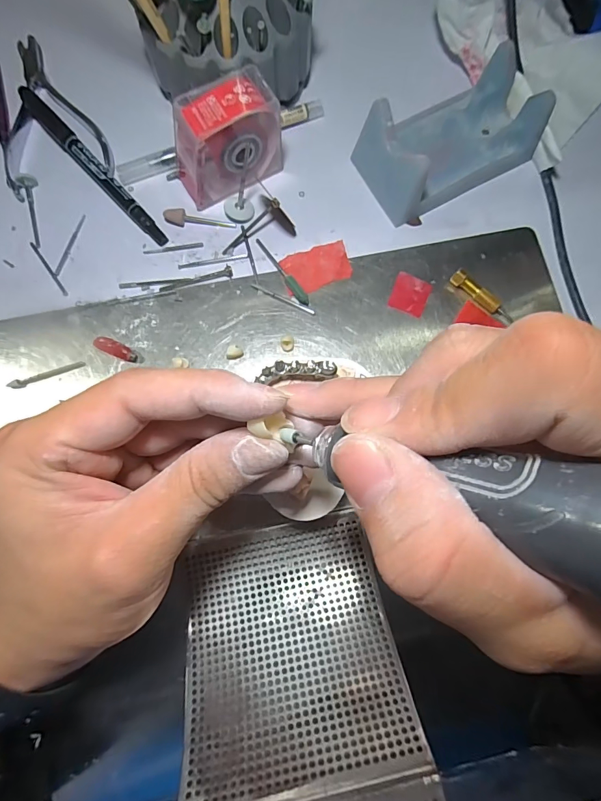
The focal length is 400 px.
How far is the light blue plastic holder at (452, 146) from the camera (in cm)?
25.1
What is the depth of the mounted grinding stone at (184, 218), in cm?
25.7
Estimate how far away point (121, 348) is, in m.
0.24
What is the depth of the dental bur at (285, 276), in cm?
25.2
